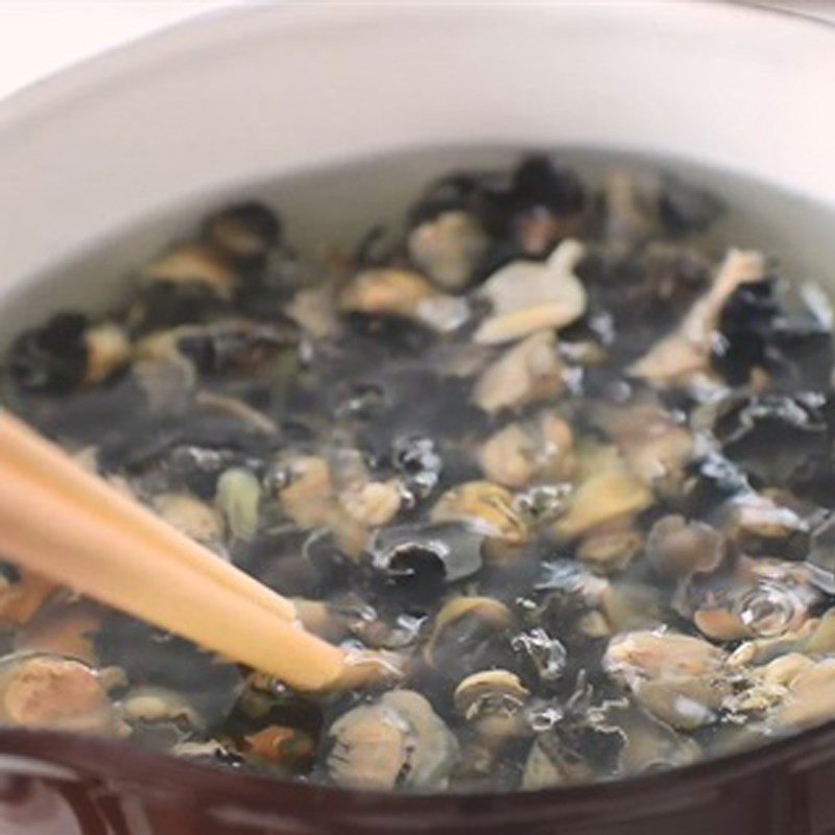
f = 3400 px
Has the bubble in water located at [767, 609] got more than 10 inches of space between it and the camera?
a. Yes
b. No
a
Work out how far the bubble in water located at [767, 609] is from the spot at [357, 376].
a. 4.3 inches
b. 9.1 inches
a
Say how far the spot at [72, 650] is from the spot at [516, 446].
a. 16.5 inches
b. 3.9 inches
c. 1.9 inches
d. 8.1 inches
b
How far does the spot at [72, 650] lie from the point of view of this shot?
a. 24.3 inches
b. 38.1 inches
a
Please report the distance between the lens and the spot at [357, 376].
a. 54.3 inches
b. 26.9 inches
b
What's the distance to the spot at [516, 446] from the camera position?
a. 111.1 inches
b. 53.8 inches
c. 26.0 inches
c
